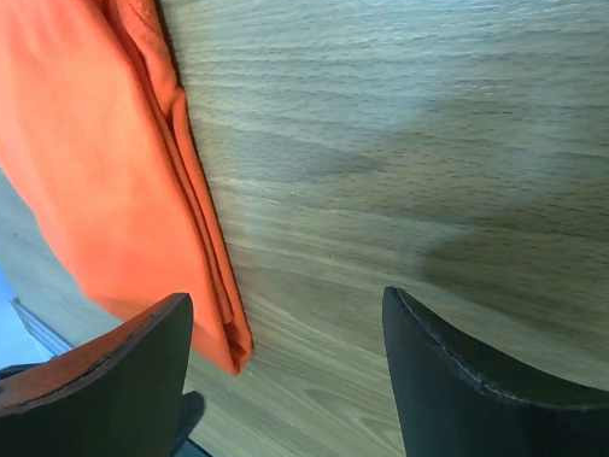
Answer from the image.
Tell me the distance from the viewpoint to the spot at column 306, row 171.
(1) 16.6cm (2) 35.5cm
1
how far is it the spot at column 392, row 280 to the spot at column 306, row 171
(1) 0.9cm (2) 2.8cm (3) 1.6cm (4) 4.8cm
4
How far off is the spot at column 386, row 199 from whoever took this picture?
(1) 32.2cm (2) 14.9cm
2
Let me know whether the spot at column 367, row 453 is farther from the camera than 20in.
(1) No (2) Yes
1
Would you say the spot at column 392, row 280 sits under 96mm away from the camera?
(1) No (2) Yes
1
